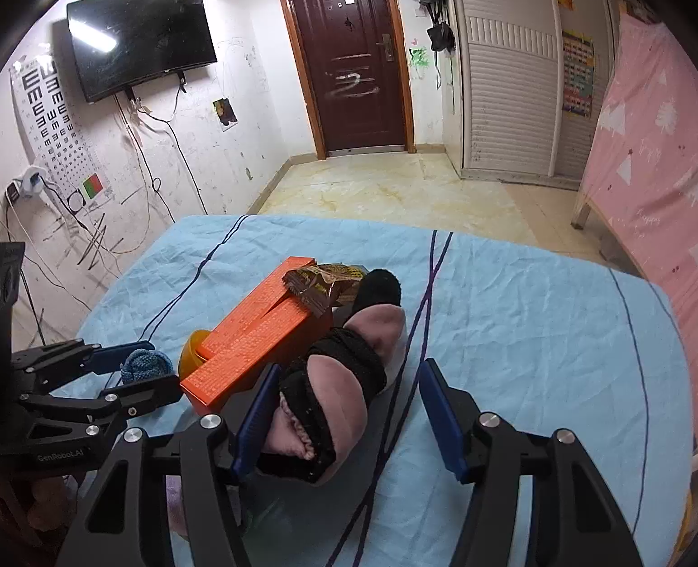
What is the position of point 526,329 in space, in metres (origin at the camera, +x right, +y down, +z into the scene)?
(0.110, 0.027, 0.145)

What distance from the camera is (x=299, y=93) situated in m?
1.992

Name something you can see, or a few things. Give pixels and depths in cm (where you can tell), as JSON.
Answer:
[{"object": "blue sock", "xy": [145, 363], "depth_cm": 13.8}, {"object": "sheet", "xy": [528, 333], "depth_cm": 14.3}, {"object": "wall TV", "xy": [139, 39]}, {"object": "brown snack wrapper", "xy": [322, 281], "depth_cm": 15.2}, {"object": "brown door", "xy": [351, 66], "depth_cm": 181.1}]

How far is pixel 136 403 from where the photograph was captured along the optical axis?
0.102 meters

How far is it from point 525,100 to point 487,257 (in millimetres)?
1965

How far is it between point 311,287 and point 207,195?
1.496 m

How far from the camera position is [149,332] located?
7.44 inches

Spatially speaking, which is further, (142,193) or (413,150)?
(413,150)

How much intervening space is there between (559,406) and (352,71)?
2.541 metres

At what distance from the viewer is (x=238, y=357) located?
0.114 m

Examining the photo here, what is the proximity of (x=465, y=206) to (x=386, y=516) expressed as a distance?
174.7 cm

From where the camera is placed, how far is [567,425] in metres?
0.099

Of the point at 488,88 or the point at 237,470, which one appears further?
the point at 488,88

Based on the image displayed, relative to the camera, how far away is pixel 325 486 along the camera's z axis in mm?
104

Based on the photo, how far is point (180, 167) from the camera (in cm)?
110.2

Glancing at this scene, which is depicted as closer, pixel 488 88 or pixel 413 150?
pixel 488 88

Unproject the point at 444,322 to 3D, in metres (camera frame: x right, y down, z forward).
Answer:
(0.058, 0.023, 0.160)

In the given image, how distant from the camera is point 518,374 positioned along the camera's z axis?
0.127 metres
